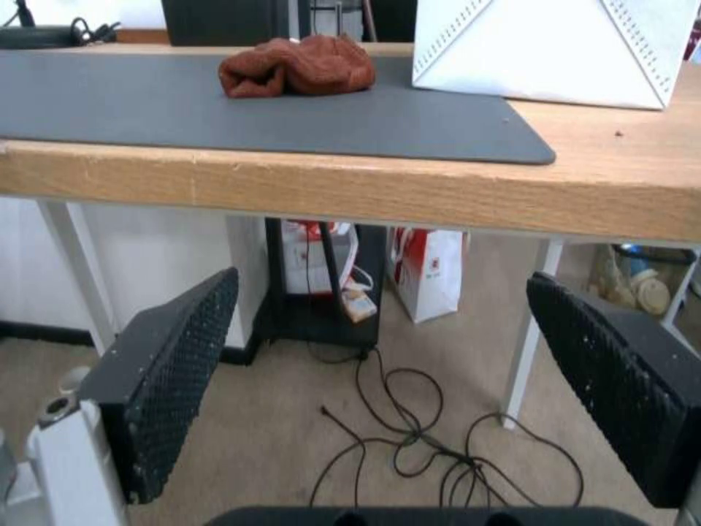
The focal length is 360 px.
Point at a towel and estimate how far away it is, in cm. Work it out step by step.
Position in the image: (299, 66)
Endpoints: (218, 69), (372, 63)
Span in the image = √((372 − 218)² + (69 − 63)²) = 154 px
True span ≈ 13.5 cm
Depth = focal length × true span ÷ span in the image = 360 × 13.5 ÷ 154 = 31.6 cm
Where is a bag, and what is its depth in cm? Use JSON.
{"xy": [556, 50], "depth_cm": 28.6}
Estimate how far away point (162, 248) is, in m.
1.085
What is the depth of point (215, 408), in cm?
108.5
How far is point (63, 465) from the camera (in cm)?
6.2
